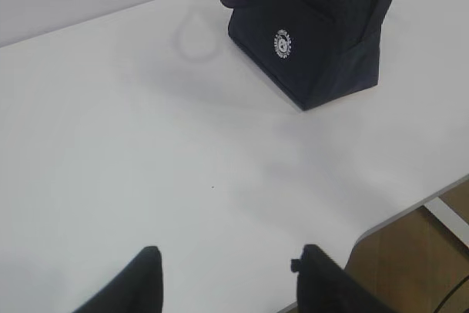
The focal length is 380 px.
The along-axis distance from the fingertips to the bag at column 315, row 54 works out to 0.375 m.
From the hand's current position, the bag is to the right.
